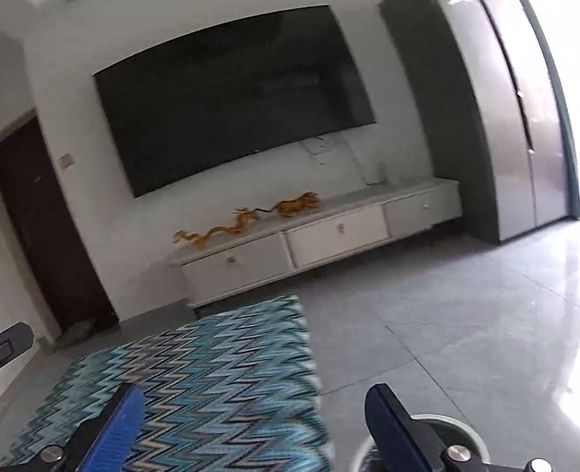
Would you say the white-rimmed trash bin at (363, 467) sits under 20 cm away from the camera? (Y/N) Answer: N
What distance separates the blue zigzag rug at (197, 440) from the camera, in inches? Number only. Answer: 13.8
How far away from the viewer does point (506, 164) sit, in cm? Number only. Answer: 160.3
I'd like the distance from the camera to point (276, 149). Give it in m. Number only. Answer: 1.987
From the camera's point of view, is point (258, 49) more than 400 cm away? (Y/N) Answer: N
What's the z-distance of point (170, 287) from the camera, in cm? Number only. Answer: 202.0
